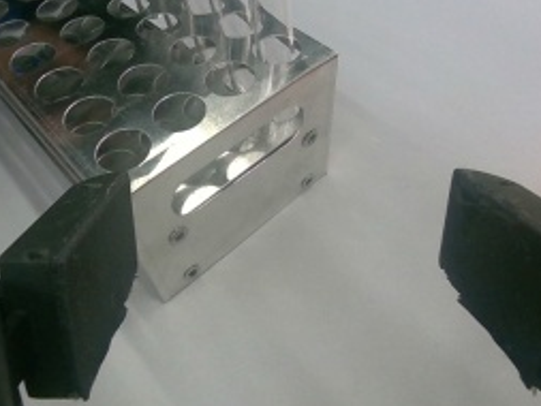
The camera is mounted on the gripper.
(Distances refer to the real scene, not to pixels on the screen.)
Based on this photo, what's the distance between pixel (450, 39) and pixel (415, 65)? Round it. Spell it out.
Three centimetres
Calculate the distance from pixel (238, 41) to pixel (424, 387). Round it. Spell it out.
Fifteen centimetres
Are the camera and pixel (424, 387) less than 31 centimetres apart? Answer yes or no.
Yes
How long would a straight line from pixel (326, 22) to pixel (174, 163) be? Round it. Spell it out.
Twenty centimetres
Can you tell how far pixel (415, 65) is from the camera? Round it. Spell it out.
Twenty-seven centimetres
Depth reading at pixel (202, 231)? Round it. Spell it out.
Eighteen centimetres
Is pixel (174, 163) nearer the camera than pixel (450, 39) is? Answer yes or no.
Yes
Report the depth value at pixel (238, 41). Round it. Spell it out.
Eighteen centimetres
